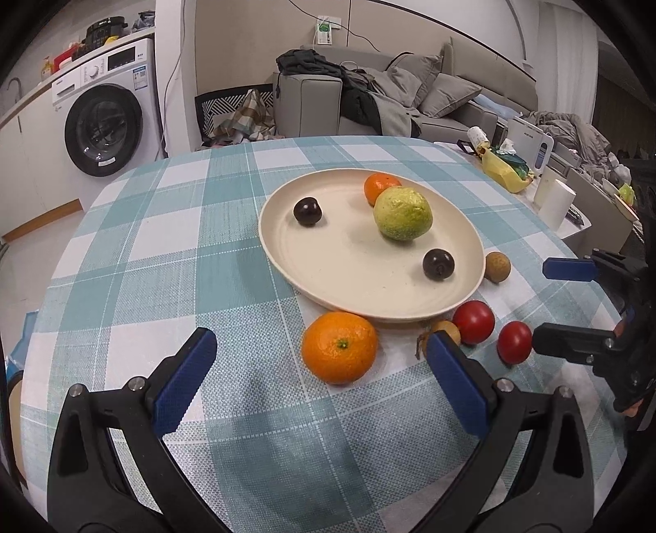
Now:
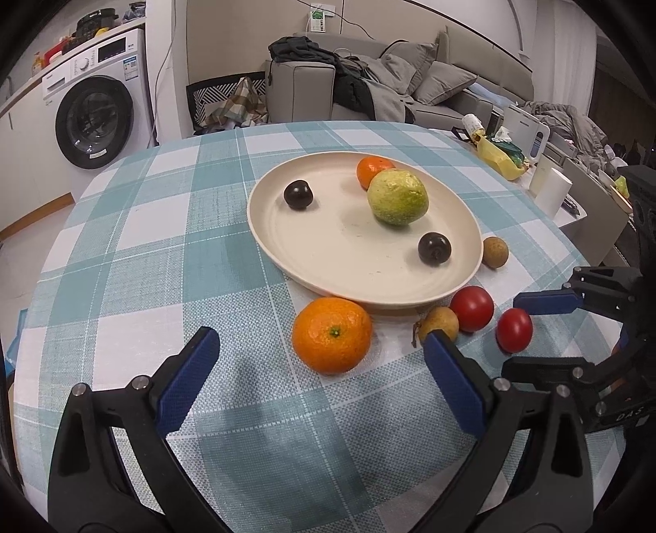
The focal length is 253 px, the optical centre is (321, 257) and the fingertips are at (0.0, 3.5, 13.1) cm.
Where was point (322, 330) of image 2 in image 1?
[330, 342]
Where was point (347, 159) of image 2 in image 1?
[354, 176]
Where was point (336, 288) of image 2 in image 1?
[343, 302]
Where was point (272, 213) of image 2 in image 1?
[282, 229]
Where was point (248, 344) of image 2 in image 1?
[259, 355]
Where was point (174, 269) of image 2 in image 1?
[186, 281]
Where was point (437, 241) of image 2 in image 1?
[441, 257]
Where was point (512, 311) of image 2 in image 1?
[513, 324]
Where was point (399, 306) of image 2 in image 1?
[403, 320]
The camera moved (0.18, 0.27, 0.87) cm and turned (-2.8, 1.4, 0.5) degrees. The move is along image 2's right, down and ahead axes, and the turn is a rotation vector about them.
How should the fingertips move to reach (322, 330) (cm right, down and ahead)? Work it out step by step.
Match in image 1: (330, 342)
Lens distortion: small
With the camera's turn undone = (330, 342) rotated by (2.8, -1.4, -0.5) degrees = (324, 328)
Disparity in x = 324 − 322 = 2 px, too small to triangulate
Depth ≈ 12.8 cm
Right of the camera = (x − centre x) × depth / focal length = (322 − 321) × 12.8 / 253 = 0.1 cm
Down from the camera = (y − centre y) × depth / focal length = (330 − 257) × 12.8 / 253 = 3.7 cm
Offset = (right, down, depth) − fingertips = (0.1, 3.7, 12.8) − (0.0, 3.5, 13.1) = (0.1, 0.2, -0.3) cm
Between the fingers? yes
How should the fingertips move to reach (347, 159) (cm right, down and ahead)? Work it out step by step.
Match in image 1: (354, 176)
Lens distortion: small
With the camera's turn undone = (354, 176) rotated by (2.8, -1.4, -0.5) degrees = (347, 162)
Disparity in y = 162 − 159 = 3 px, too small to triangulate
Depth ≈ 29.6 cm
Right of the camera ≈ 3.2 cm
Down from the camera ≈ -12.2 cm
Offset = (right, down, depth) − fingertips = (3.2, -12.2, 29.6) − (0.0, 3.5, 13.1) = (3.2, -15.7, 16.5) cm
Between the fingers? no
